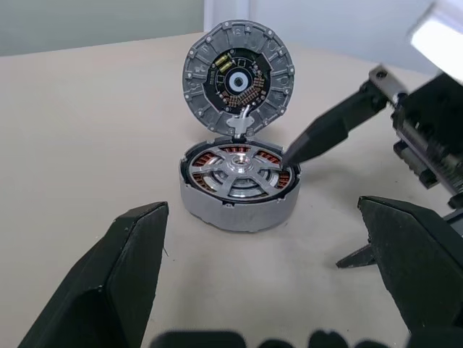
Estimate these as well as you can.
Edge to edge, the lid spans 85mm.
